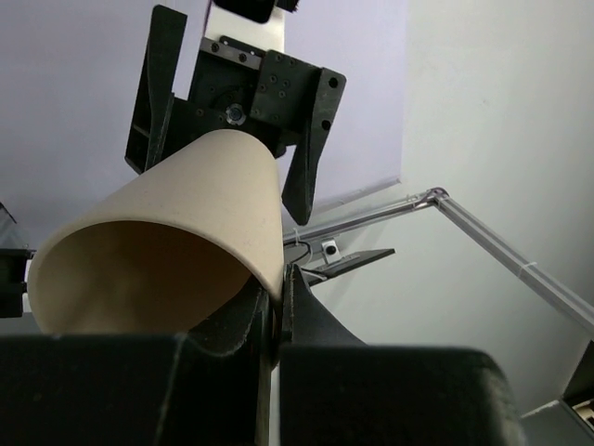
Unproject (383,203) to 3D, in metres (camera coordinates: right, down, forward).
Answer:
(0.243, -0.062, 1.003)

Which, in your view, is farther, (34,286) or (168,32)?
(168,32)

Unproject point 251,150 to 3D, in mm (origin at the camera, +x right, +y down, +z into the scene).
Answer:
(-23, -40, 194)

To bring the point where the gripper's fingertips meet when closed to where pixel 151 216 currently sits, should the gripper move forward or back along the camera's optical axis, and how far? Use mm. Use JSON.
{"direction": "back", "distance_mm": 49}

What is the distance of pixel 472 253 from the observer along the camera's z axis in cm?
130.6

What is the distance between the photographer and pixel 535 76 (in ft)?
3.099

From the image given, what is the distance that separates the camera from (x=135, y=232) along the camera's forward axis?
16.3 centimetres

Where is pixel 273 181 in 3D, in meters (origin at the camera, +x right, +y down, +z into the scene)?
(-0.012, -0.023, 0.189)

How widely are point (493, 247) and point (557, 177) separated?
658 millimetres

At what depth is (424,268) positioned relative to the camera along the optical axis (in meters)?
1.269

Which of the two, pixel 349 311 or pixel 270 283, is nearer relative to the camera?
pixel 270 283

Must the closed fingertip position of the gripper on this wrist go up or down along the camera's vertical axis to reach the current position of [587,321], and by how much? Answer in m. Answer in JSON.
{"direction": "down", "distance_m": 0.132}

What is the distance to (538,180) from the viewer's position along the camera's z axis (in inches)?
45.63

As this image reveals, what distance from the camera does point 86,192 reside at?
0.724 metres

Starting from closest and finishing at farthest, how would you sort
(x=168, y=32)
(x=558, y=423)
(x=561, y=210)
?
(x=168, y=32) < (x=561, y=210) < (x=558, y=423)

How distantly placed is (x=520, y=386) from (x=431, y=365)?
261.6 centimetres

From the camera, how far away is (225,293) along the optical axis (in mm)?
171

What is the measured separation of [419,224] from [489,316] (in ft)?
2.437

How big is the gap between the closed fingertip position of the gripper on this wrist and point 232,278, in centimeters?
3.7

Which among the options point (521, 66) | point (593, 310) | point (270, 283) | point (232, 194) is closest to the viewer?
point (270, 283)

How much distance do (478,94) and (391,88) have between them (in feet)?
0.923

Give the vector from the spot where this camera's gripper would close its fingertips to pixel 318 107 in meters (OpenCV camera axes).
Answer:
(0.022, -0.101, 0.106)

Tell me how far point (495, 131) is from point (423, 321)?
30.59 inches

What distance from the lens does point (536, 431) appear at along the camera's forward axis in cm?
228.6

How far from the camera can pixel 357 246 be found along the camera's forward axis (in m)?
1.117

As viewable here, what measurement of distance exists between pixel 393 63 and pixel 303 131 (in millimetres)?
630

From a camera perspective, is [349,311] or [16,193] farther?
[349,311]
